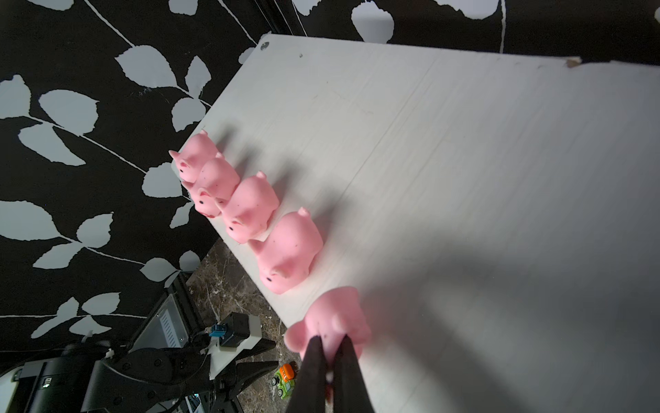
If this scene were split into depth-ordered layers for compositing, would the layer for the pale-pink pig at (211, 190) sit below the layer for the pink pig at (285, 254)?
yes

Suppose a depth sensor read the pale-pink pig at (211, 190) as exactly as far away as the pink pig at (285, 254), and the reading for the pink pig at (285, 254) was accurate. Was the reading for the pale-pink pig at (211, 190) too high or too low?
too low

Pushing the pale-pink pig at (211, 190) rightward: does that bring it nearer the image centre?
yes

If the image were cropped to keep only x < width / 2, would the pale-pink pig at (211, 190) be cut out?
no

